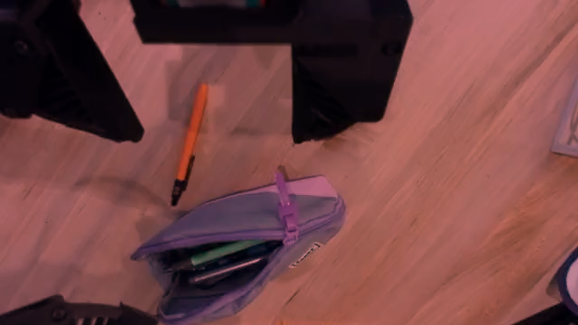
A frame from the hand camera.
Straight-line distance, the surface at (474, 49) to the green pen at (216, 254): 361 millimeters.
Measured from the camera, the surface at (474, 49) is 363 millimeters away.
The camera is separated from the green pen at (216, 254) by 355 millimeters.
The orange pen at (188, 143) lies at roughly 377 millimeters from the camera.
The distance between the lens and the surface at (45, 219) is 402 millimeters.
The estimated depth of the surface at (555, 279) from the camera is 408 millimeters.
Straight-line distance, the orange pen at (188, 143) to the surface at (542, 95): 404 millimeters.
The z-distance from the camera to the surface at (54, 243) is 407 millimeters.
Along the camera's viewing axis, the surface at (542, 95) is 371 millimeters out.
